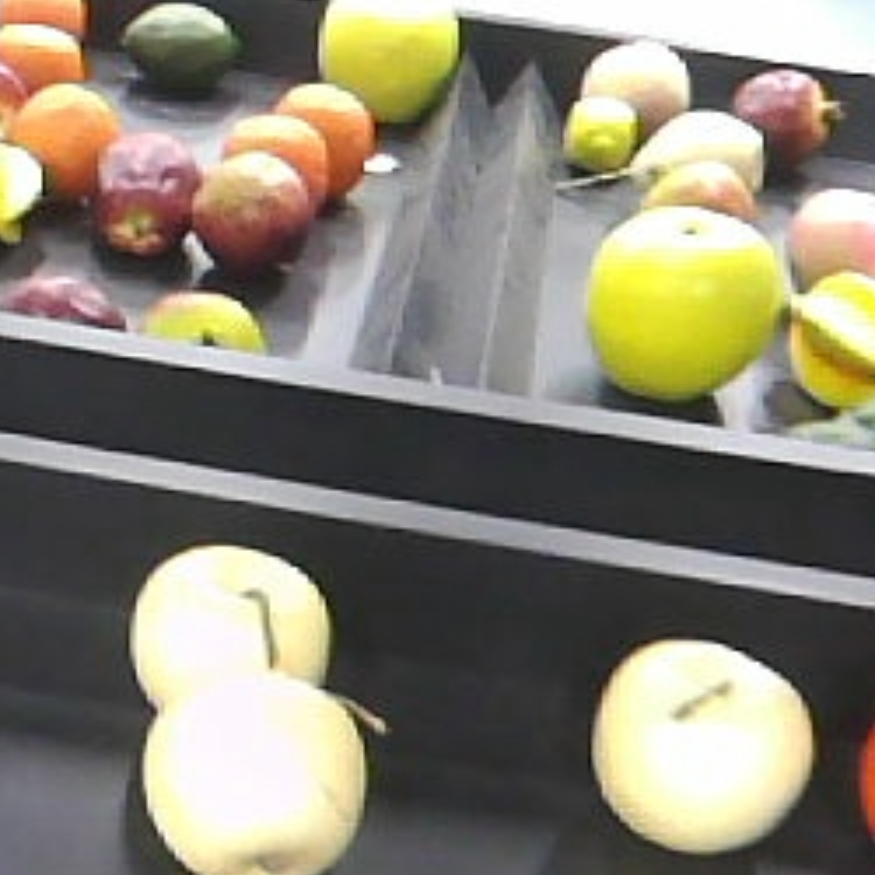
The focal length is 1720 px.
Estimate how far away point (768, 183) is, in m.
1.34
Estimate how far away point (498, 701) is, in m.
0.76
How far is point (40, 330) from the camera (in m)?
0.86
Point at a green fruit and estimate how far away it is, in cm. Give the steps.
Pixel: (176, 43)
Edges: (146, 12), (218, 83)
Span in pixels = √((218 − 146)² + (83 − 12)²) = 101 px
Physical span ≈ 7.8 cm
Depth = focal length × physical span / span in pixels = 1720 × 7.8 / 101 = 132.8 cm
